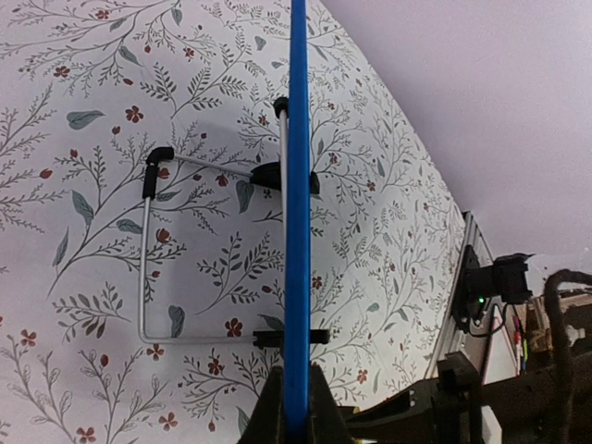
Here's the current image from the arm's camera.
Length of the straight line joining the point at [85, 323] and the point at [66, 203] (mm)? Leave out the unit. 86
Which one's nearer, the point at [528, 422] or the point at [66, 203]? point at [528, 422]
Depth of the point at [85, 323] from the viewer (mm)? Leave out the unit. 173
Which is nearest the camera out of the point at [511, 78] and the point at [259, 295]? point at [259, 295]
How far apart, point to point, are the point at [511, 78] and the point at [528, 422] (mm)? Leave out the unit. 600
Which is farther from the spot the photo was taken from, the point at [274, 32] or the point at [319, 360]? point at [274, 32]
